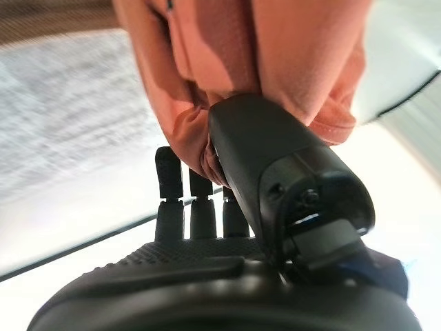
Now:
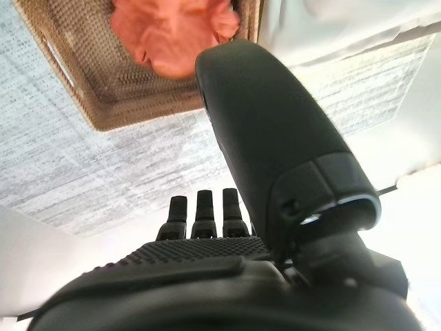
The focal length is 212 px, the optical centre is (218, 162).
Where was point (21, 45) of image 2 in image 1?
out of view
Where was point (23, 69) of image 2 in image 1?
out of view
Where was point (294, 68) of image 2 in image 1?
out of view
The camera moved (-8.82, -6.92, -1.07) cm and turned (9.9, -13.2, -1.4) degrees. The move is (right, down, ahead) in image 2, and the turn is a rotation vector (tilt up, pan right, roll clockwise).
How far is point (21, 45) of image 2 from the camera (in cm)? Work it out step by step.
Match in image 1: out of view, so can't triangulate
Depth ≈ 61.6 cm
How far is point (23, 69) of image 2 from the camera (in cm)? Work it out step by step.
Match in image 1: out of view, so can't triangulate
Depth ≈ 66.4 cm
